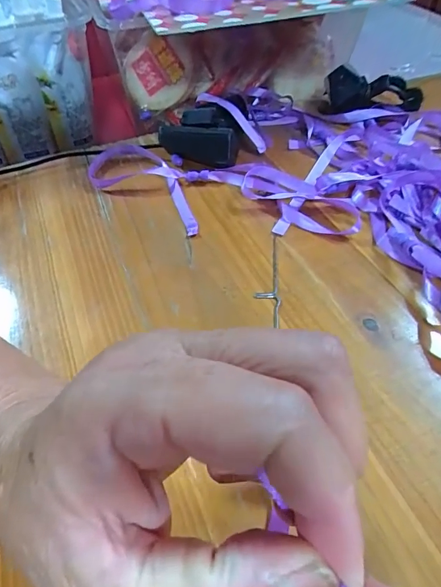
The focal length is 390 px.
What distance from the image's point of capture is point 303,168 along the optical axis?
0.379 meters

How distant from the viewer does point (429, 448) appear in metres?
0.192

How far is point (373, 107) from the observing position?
0.400m

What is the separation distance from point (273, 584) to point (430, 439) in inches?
5.82

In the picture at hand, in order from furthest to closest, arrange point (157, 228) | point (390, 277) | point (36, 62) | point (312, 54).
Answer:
1. point (312, 54)
2. point (36, 62)
3. point (157, 228)
4. point (390, 277)

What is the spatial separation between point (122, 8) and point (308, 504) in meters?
0.424

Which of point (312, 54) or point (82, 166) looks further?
point (312, 54)

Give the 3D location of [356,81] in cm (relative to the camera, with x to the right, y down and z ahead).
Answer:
(13.8, -21.7, 39.7)

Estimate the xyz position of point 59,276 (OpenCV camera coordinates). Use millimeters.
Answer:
(-114, -12, 275)

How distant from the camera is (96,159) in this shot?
0.370 meters

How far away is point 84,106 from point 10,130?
8.3 centimetres

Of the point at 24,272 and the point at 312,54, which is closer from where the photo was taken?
the point at 24,272

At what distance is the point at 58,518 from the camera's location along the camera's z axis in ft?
0.300

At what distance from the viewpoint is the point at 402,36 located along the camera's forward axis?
0.585 m

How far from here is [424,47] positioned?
62.0 cm

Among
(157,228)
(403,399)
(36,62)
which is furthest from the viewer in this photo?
(36,62)

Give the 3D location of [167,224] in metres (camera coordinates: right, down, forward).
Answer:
(-0.042, -0.055, 0.309)

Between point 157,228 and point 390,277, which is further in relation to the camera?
point 157,228

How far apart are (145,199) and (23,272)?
0.377 ft

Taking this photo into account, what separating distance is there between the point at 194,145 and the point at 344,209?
14.3 cm

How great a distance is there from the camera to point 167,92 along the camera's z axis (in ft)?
1.403

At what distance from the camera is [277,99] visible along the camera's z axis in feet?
1.429

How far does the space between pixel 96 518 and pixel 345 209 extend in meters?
0.286
